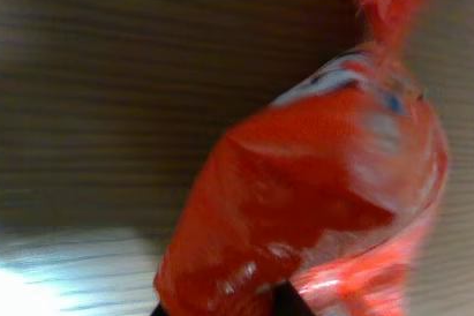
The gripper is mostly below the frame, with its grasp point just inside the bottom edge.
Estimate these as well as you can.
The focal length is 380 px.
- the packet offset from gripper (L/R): right by 0.9 inches
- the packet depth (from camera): 3.7 inches
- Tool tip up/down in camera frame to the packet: up
